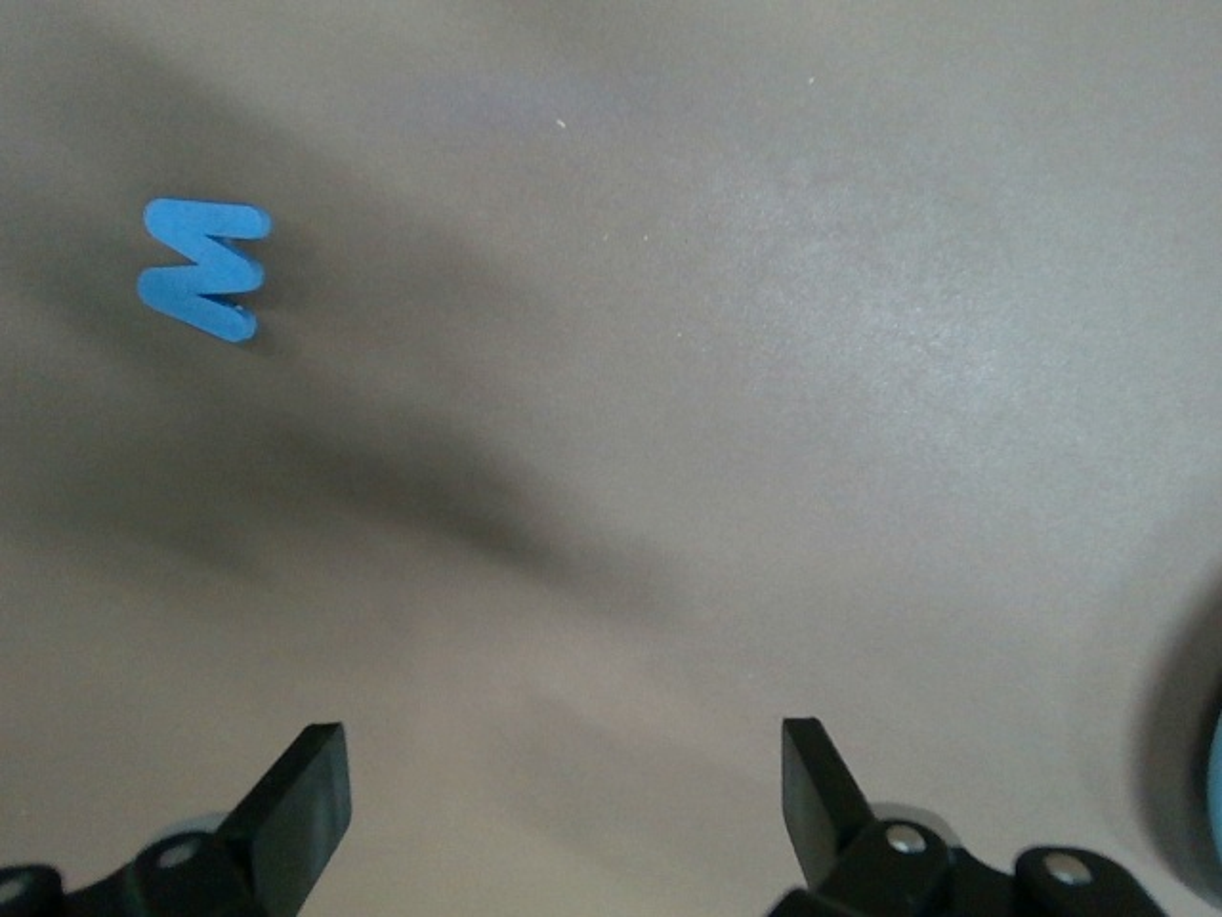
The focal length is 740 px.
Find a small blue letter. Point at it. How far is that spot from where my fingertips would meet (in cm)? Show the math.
Where the fingertips would meet: at (566, 730), depth ≈ 16.4 cm
Small blue letter: at (188, 291), depth ≈ 21.1 cm
Ahead = object depth − fingertip depth = 21.1 − 16.4 = 4.7 cm
Right of the fingertips ≈ -11.2 cm
Down from the fingertips ≈ -10.9 cm
Straight-line distance = √(ahead² + right² + down²) = √(4.7² + (-11.2)² + (-10.9)²) = 16.3 cm
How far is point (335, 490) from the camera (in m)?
0.236
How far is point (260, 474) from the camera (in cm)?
23.4
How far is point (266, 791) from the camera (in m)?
0.121
